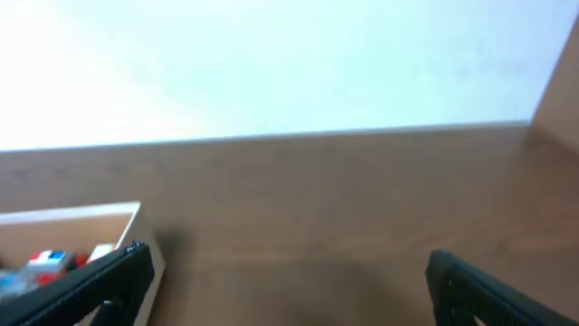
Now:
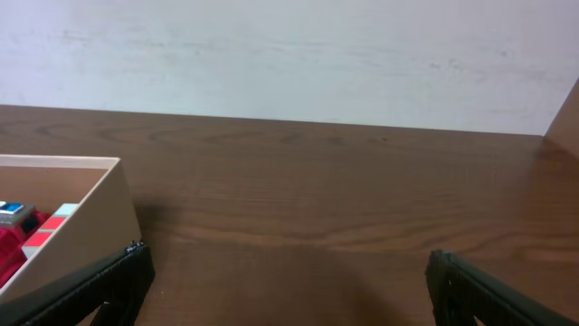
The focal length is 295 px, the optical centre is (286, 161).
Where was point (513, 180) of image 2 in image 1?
[504, 170]
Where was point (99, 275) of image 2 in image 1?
on the gripper
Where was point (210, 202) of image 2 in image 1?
[223, 226]
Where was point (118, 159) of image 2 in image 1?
[139, 203]
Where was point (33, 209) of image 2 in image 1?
[74, 255]
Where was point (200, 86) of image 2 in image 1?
[201, 114]
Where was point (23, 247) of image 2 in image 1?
hidden
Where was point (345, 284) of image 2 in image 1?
[352, 290]
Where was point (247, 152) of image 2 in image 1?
[252, 173]
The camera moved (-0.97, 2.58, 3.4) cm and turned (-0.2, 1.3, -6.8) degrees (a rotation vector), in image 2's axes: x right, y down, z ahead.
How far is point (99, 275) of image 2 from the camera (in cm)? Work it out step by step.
Same point in image 1: it moves with the camera, so can't triangulate
Depth by eye ≈ 7.4 cm
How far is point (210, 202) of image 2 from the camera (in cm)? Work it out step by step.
Same point in image 1: (223, 226)
Lens distortion: small
Without the rotation = (223, 226) rotated by (0.2, -1.3, 6.8) degrees = (209, 217)
Shift in y = 217 - 202 = 15 px
Pixels from centre = 217 - 161 = 56 px
Depth = (focal length · move down - pixels from centre · move ahead) / shift = (295 · 2.58 - 56 · 3.4) / 15 = (761.1 - 190.4) / 15 = 570.7 / 15 = 38.0 cm
